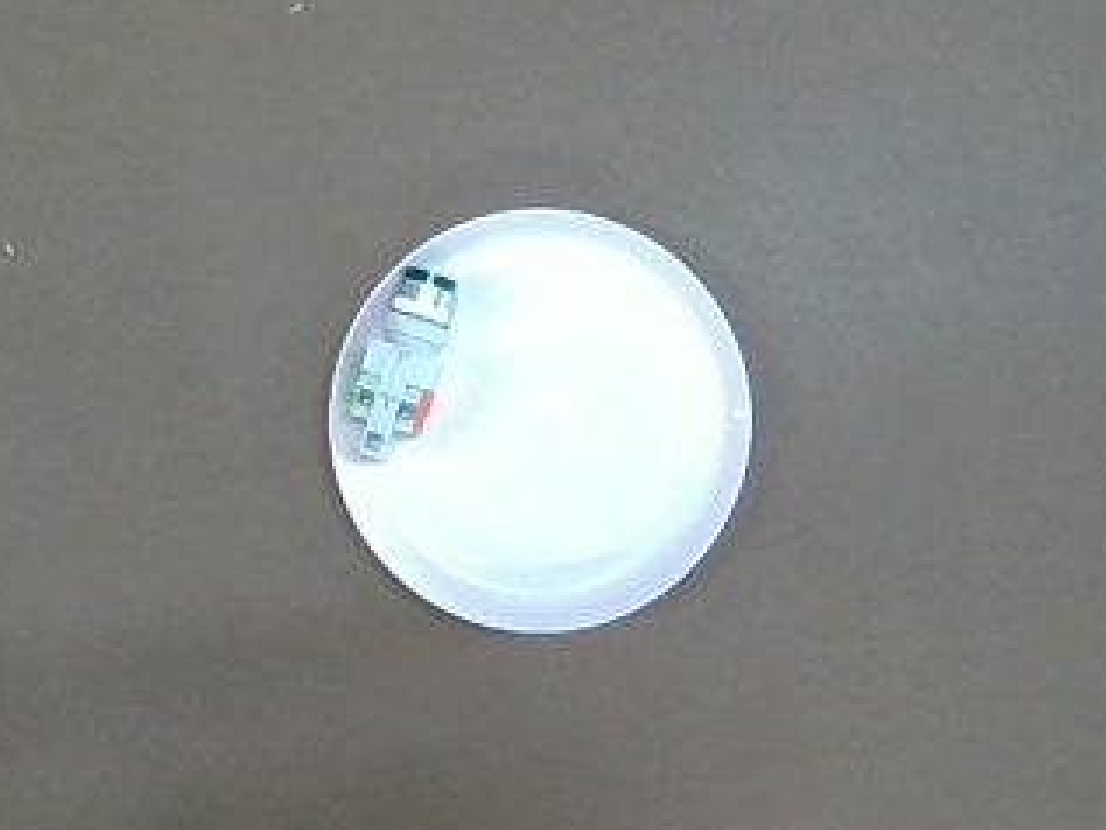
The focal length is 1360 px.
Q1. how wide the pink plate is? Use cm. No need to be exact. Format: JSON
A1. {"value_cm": 19}

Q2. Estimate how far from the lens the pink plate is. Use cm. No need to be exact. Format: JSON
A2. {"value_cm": 61}

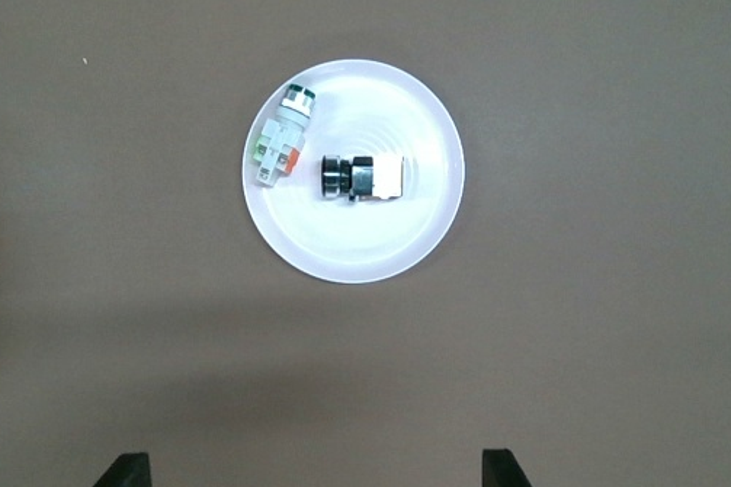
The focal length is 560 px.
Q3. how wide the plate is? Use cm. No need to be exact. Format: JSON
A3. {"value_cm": 18}

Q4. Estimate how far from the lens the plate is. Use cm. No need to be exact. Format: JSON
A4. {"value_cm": 49}

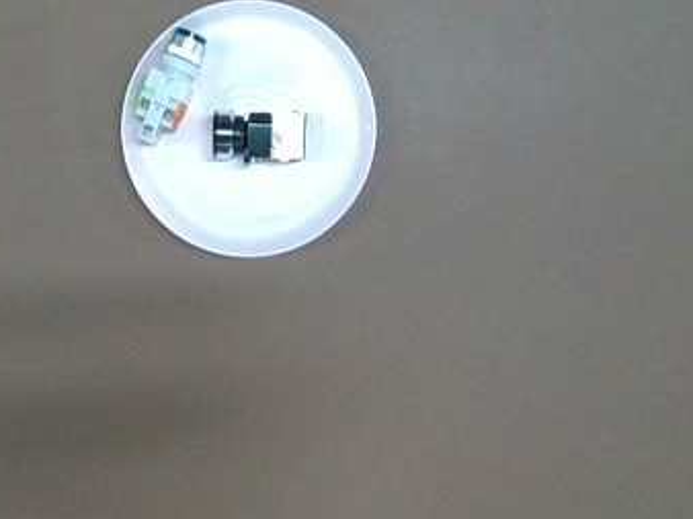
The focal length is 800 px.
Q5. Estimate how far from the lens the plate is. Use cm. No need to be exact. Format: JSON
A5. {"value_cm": 60}

